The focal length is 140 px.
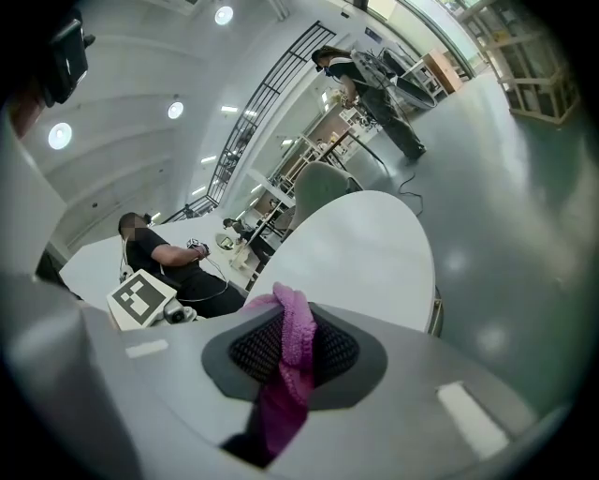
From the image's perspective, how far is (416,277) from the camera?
0.105 m

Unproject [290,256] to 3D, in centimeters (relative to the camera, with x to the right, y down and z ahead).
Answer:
(-2.7, 6.9, 41.1)

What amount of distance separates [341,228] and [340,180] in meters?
0.447

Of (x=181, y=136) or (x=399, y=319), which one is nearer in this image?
(x=399, y=319)

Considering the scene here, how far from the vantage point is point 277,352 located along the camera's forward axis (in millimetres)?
80

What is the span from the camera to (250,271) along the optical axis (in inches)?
145.53

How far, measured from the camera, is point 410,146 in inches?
51.01

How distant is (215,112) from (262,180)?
3.138 meters

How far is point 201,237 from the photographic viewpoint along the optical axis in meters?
3.338

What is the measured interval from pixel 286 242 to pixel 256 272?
11.701 feet

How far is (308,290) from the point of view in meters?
0.238

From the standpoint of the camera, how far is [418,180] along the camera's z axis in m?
1.124

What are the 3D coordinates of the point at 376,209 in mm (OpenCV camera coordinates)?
(128, -39, 216)

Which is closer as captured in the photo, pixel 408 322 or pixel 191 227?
pixel 408 322

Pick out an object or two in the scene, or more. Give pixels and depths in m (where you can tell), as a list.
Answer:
- purple cloth (295, 323): 0.083 m
- seated person (160, 253)

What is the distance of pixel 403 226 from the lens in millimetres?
151

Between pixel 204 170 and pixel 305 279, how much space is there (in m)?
7.009
